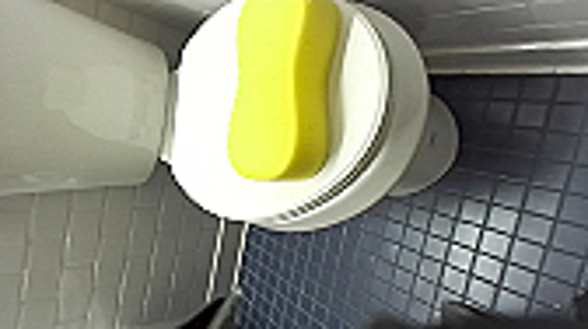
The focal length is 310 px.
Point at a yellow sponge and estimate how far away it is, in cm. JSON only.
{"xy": [288, 26], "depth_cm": 33.9}
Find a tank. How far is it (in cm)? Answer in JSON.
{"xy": [85, 75], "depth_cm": 59.3}
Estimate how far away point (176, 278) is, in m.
1.038
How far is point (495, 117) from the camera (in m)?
0.618
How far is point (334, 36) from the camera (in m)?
0.353
